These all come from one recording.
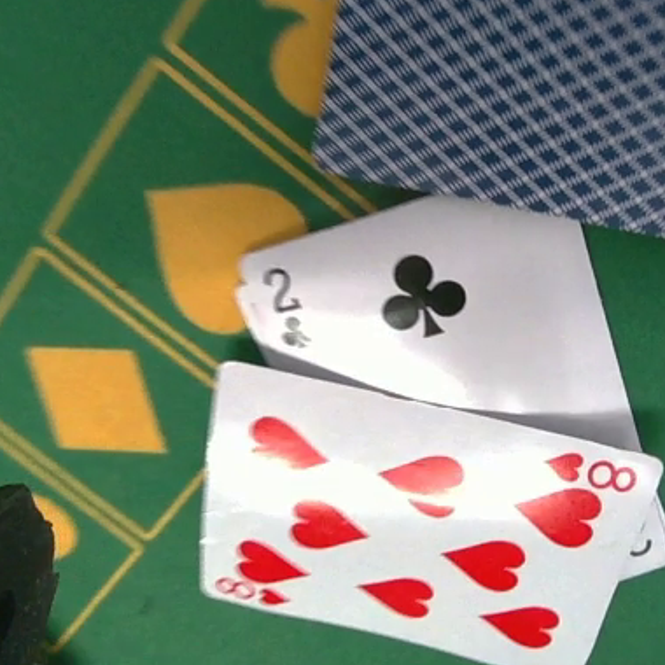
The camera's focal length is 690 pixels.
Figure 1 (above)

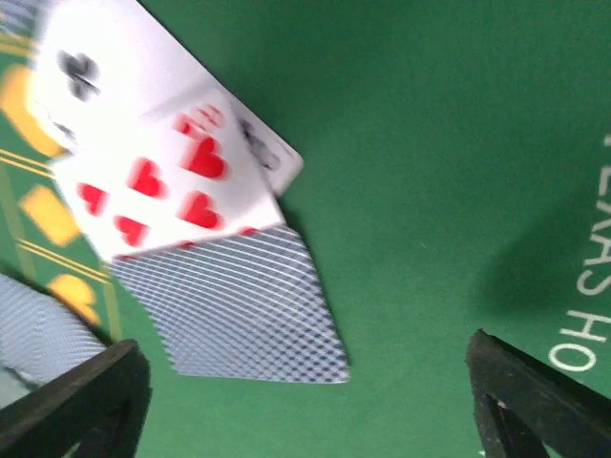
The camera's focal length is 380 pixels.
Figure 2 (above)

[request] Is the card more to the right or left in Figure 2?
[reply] left
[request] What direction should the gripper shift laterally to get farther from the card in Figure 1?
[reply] left
